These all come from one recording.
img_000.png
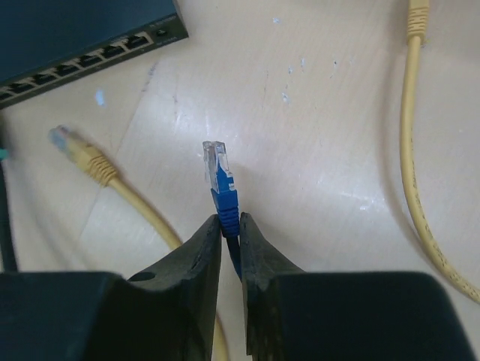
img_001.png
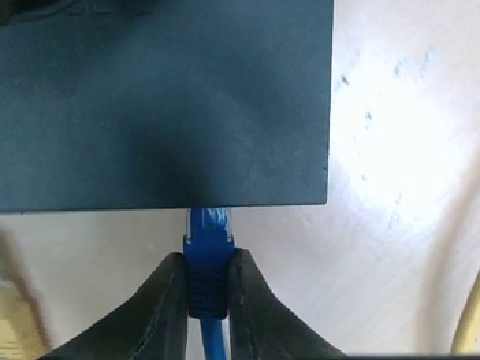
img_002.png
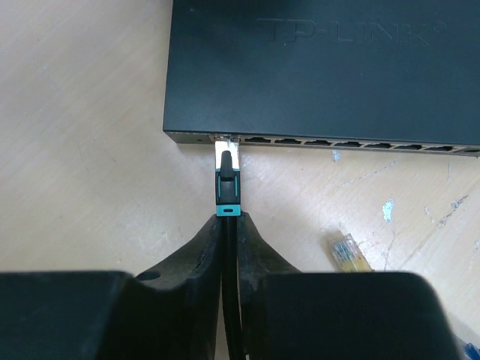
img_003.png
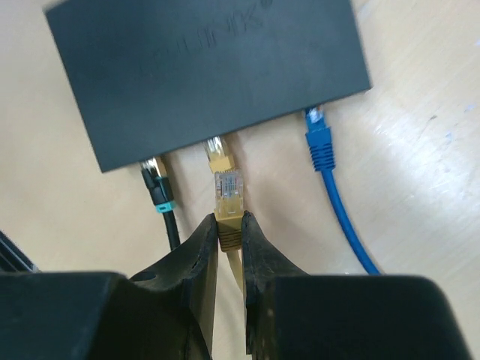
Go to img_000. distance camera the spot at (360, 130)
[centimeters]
16.8 centimetres
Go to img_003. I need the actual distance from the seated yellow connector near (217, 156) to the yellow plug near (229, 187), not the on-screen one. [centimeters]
3.4 centimetres
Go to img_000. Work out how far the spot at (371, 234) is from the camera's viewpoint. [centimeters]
16.7 centimetres
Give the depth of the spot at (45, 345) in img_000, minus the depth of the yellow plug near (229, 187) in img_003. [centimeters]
-10.9 centimetres
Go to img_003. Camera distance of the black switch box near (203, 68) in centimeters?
15.2 centimetres
